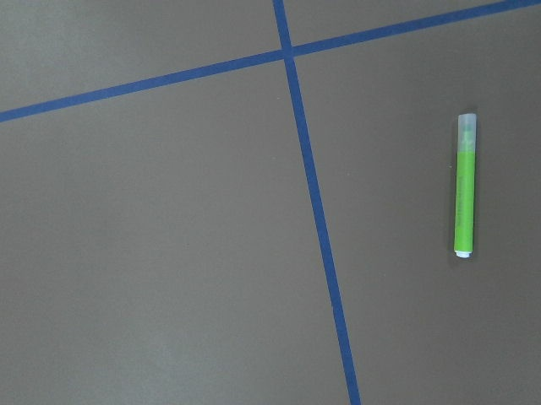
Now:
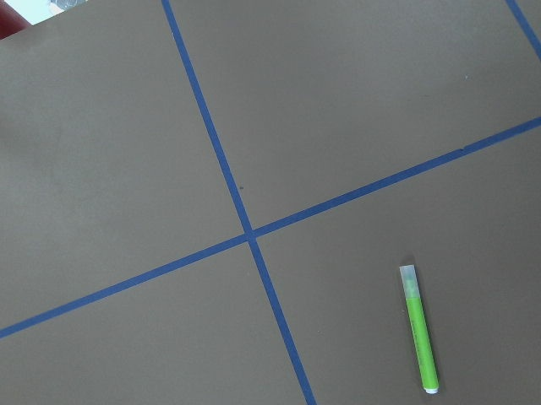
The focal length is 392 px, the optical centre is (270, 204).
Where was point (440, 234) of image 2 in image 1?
[514, 86]
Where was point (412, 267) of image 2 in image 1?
[474, 116]
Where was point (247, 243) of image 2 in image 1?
[282, 61]
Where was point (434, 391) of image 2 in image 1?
[466, 254]
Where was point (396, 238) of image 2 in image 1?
[462, 83]
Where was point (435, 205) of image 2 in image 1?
[517, 52]
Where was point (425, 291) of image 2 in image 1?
[481, 149]
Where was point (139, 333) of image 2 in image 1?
[141, 146]
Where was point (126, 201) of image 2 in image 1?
out of view
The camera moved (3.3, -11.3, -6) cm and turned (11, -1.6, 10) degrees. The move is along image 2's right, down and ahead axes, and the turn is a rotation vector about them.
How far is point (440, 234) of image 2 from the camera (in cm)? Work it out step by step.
Match in image 1: (514, 86)
Lens distortion: small
Corrected for the turn = (514, 86) rotated by (-11, 1.6, -10) degrees = (500, 123)
Disparity in y = 123 − 234 = -111 px
Pixels from centre = 123 − 204 = -81 px
Depth = (focal length × move down − pixels from centre × move ahead) / disparity = (392 × (-11.3) − (-81) × (-6)) / (-111) = (-4429.6 − 486) / (-111) = -4915.6 / (-111) = 44.3 cm
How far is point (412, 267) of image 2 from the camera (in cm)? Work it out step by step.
Match in image 1: (474, 116)
Lens distortion: small
Corrected for the turn = (474, 116) rotated by (-11, 1.6, -10) degrees = (469, 158)
Disparity in y = 158 − 267 = -109 px
Pixels from centre = 158 − 204 = -46 px
Depth = (focal length × move down − pixels from centre × move ahead) / disparity = (392 × (-11.3) − (-46) × (-6)) / (-109) = (-4429.6 − 276) / (-109) = -4705.6 / (-109) = 43.2 cm
